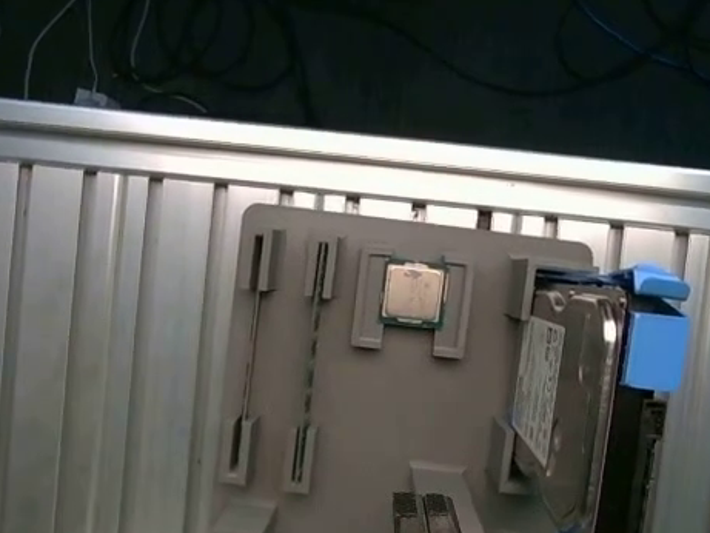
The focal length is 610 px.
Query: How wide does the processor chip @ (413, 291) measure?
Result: I'd estimate 3.4 cm.
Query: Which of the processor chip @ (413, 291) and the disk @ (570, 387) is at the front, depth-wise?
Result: That's the disk.
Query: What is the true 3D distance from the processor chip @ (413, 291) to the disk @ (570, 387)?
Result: Estimated: 12.2 cm.
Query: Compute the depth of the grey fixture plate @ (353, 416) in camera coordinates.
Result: Roughly 35.9 cm.
